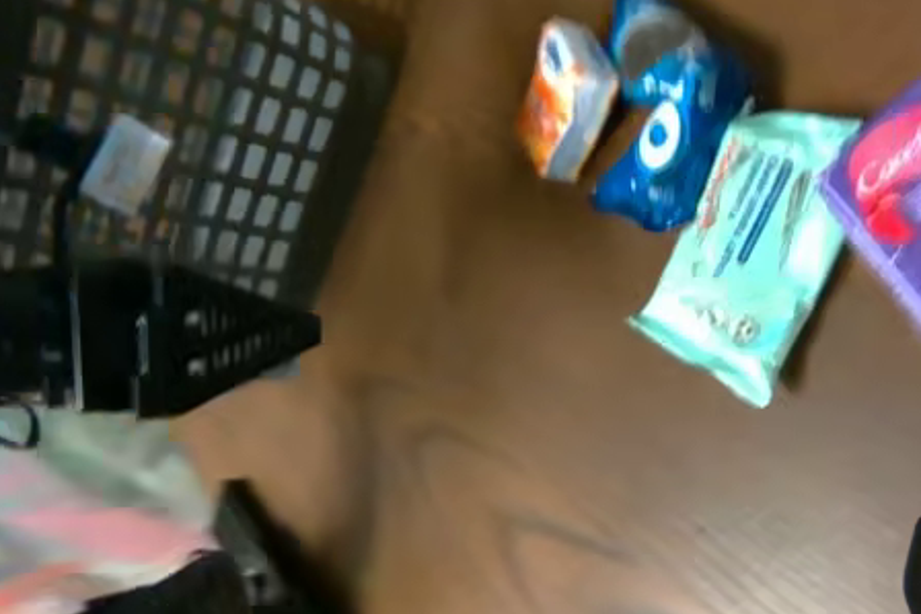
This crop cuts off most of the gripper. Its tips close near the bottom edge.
**How long is a straight line from the fingertips to the blue biscuit packet located at [683, 77]? (Unit: cm) Leave out the unit.**
26.6

**How far away along the pointing direction is the mint-green packet located at [724, 313] from the gripper fingertips? (Unit: cm) Leave out the unit.**
20.8

**Is the mint-green packet located at [724, 313] located on the left relative to the gripper in this image? Reply YES or NO.**
NO

